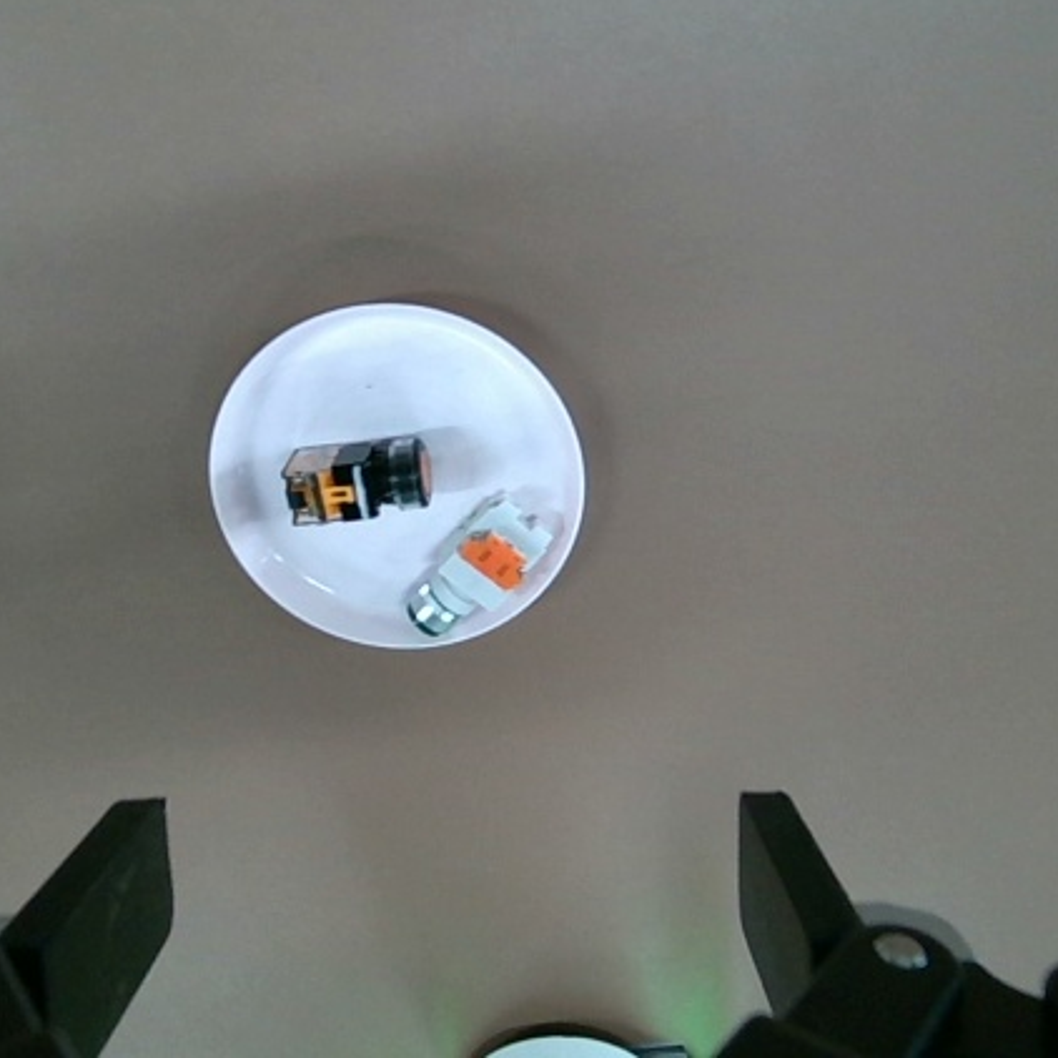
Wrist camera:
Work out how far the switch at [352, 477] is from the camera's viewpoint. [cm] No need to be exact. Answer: 46cm.
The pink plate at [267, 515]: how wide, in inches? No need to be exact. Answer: 7in.
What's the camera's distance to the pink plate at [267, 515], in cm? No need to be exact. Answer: 50cm.
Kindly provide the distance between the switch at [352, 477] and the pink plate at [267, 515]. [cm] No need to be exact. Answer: 7cm.
